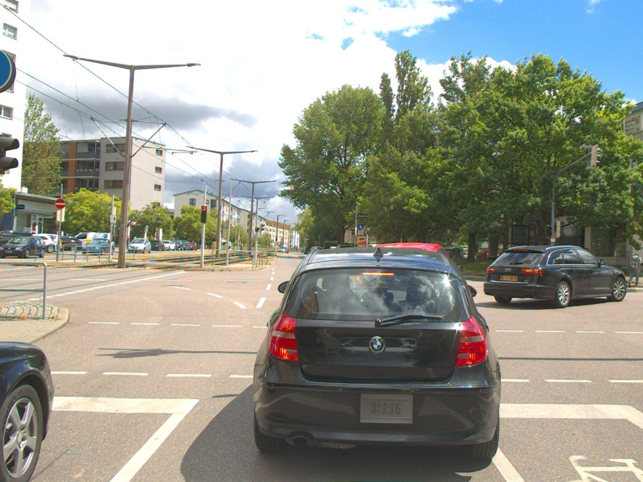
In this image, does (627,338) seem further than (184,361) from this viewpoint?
Yes

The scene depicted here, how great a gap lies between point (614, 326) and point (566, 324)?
0.83 meters

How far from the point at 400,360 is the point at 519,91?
3783cm

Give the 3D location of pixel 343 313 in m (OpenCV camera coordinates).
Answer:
(0.14, 0.42, 4.12)

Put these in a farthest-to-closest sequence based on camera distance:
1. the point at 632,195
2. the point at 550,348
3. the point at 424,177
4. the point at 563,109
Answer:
the point at 424,177
the point at 563,109
the point at 632,195
the point at 550,348

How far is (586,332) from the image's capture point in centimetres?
1122

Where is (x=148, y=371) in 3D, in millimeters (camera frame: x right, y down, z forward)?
(-1946, 1396, 7623)

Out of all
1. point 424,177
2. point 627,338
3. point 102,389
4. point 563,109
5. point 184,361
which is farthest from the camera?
point 424,177

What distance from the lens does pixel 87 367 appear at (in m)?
7.77

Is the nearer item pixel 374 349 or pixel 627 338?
pixel 374 349

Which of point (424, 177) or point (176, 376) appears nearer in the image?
point (176, 376)

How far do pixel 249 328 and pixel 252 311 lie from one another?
261 centimetres

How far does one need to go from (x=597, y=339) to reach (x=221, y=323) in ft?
20.7

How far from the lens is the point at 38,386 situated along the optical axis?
13.9 ft

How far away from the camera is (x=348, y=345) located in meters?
4.10

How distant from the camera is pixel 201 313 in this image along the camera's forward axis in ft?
43.9

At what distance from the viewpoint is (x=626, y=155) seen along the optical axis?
124ft

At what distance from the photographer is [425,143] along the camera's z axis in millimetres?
51615

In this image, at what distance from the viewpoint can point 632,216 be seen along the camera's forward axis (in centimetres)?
3446

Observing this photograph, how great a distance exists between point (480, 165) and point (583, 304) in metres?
21.9

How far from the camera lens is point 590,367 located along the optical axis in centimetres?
808

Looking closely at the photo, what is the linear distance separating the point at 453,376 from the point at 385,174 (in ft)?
164

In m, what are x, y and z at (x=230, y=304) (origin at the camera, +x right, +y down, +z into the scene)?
(-2.06, 1.38, 15.30)
